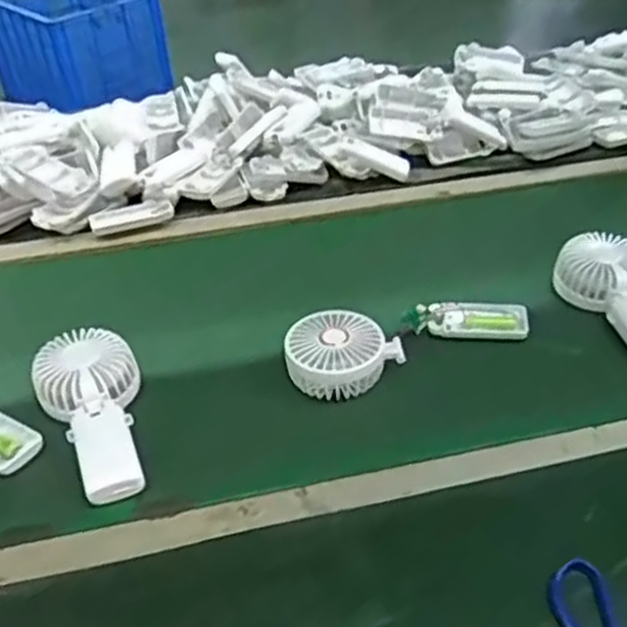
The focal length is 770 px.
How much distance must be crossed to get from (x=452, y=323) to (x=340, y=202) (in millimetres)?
281

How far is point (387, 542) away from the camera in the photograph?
1.758ft

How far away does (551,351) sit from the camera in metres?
0.72

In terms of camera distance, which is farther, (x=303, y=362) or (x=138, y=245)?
(x=138, y=245)

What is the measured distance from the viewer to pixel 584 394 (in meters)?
0.69

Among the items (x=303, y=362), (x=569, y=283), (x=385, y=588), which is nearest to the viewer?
(x=385, y=588)

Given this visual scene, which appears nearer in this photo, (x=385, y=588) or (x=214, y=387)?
(x=385, y=588)

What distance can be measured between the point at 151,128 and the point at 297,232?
0.26 m

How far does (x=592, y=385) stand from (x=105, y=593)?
1.493ft

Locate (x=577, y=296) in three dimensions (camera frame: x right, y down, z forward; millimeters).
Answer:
(264, -15, 758)

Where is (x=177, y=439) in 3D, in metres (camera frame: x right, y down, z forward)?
(-0.120, 0.114, 0.682)

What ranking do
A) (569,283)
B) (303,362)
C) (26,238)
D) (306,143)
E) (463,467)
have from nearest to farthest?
(463,467) < (303,362) < (569,283) < (26,238) < (306,143)

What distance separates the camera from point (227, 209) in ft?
3.07

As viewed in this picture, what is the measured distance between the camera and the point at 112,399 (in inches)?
26.03

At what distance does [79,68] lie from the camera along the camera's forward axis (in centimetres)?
268.9

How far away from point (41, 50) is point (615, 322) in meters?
2.47

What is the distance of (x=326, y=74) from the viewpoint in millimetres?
1088

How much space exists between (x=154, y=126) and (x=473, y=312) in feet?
1.76

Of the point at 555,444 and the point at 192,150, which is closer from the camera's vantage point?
the point at 555,444

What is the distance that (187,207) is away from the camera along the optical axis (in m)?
0.94

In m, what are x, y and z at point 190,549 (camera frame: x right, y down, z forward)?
(-0.087, 0.169, 0.537)

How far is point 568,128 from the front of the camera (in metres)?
1.03

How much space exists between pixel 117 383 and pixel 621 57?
942mm
